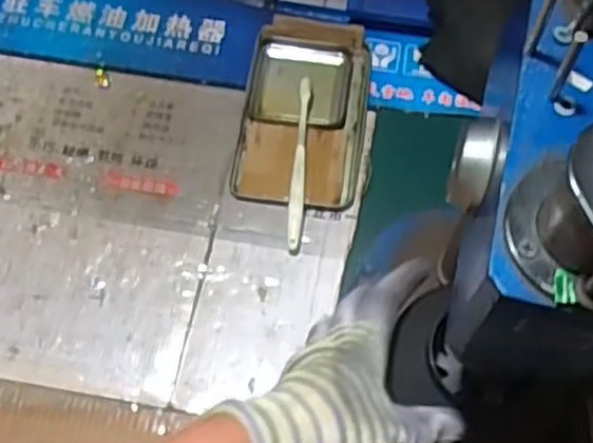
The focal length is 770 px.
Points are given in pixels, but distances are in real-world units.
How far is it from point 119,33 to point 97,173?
0.168 meters

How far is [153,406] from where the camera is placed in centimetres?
64.6

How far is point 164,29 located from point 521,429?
527mm

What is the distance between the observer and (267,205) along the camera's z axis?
720mm

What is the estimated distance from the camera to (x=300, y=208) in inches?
27.85

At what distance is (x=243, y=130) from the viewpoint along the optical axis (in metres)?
0.752

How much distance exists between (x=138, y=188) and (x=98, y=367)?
17.2cm

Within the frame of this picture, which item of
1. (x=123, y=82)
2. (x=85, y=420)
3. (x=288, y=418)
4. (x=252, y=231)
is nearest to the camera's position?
(x=288, y=418)

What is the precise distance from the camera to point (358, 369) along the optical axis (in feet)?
1.391

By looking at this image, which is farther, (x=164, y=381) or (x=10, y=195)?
(x=10, y=195)

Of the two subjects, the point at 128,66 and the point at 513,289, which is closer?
the point at 513,289

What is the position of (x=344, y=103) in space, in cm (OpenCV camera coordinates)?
(4.8, -11.8, 76.9)

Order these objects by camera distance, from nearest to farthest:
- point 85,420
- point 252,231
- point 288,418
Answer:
point 288,418 < point 85,420 < point 252,231

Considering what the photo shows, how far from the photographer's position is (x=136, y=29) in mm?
810

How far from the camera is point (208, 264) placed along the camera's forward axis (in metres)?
0.698

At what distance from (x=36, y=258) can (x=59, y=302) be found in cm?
4.9

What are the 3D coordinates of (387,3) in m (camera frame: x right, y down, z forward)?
(0.095, -0.227, 0.797)

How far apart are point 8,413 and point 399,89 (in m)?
0.472

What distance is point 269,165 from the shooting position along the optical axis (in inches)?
28.83

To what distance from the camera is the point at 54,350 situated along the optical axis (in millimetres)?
668

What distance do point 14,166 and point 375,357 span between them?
1.493ft

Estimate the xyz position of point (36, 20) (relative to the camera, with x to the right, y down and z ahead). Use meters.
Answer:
(-0.274, -0.212, 0.814)

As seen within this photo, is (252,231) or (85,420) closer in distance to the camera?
(85,420)
